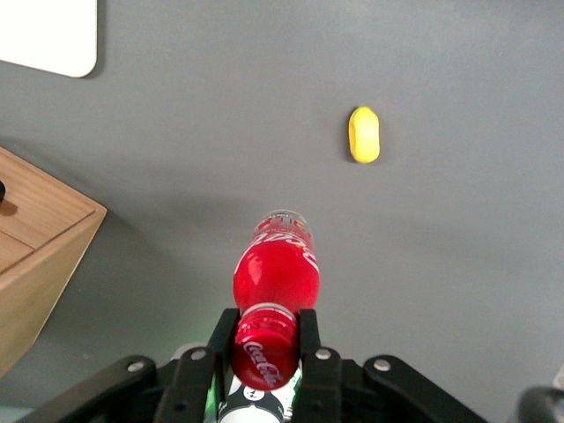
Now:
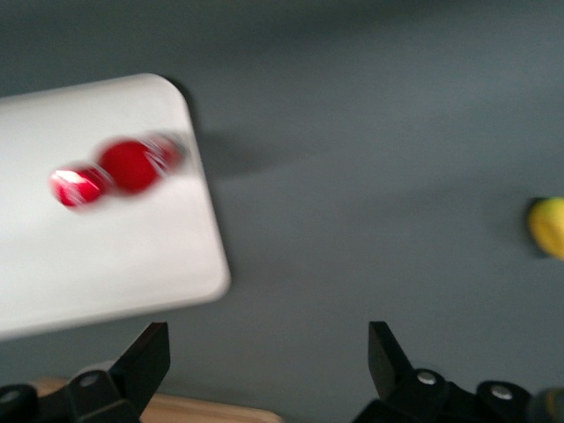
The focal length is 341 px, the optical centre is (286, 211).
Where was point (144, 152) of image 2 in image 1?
out of view
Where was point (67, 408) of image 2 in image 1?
on the gripper
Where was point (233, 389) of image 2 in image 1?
[78, 175]
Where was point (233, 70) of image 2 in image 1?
out of view
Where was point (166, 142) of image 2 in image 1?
out of view
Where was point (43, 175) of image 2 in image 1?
out of view
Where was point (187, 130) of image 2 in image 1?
out of view
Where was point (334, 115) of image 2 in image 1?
out of view
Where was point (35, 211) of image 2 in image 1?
out of view
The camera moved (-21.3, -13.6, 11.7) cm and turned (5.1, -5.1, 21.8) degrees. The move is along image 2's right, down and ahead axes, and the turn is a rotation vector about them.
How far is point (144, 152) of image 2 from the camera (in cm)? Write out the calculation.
Match in image 1: out of view, so can't triangulate
Depth ≈ 26.6 cm
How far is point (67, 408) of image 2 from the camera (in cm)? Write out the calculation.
Match in image 1: it moves with the camera, so can't triangulate
Depth ≈ 8.8 cm
